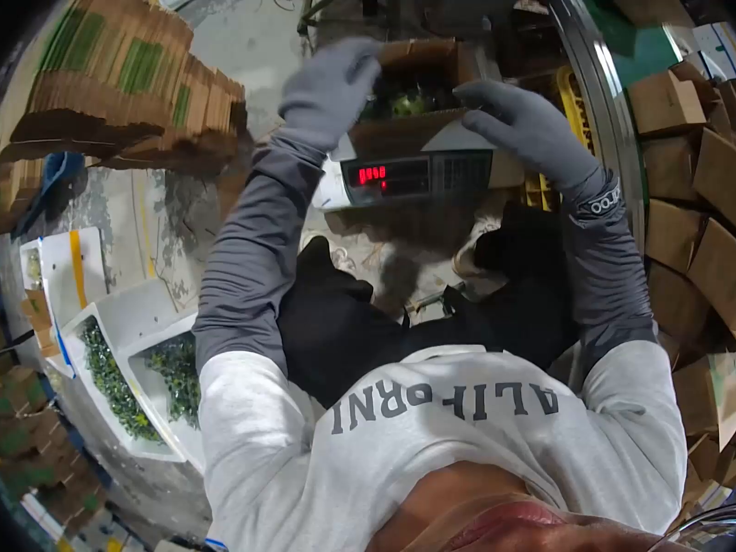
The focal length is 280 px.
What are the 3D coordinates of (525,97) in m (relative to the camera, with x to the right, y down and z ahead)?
(0.143, -0.167, 0.193)

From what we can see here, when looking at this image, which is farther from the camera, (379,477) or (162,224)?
(162,224)

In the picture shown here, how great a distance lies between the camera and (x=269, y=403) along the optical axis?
0.697 ft

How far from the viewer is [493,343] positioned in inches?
14.23

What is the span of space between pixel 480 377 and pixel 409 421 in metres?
0.074

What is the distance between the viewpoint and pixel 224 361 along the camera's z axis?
0.218 meters

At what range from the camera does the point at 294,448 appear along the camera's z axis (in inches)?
7.82

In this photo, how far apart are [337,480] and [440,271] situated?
60.2 cm

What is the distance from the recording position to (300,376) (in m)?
0.309

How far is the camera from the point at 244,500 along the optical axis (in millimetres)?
137

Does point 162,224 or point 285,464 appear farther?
point 162,224

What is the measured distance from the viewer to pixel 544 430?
0.504ft

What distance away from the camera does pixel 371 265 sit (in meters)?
0.711

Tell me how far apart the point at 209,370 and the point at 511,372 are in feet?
0.888

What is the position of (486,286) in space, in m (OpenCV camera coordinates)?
(0.314, 0.028, 0.703)

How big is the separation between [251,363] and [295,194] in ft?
0.522

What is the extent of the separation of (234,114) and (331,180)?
1.161ft

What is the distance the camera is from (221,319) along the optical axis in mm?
238

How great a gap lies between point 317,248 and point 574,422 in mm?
496

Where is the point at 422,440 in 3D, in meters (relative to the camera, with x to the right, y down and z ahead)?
(0.041, 0.126, 0.188)
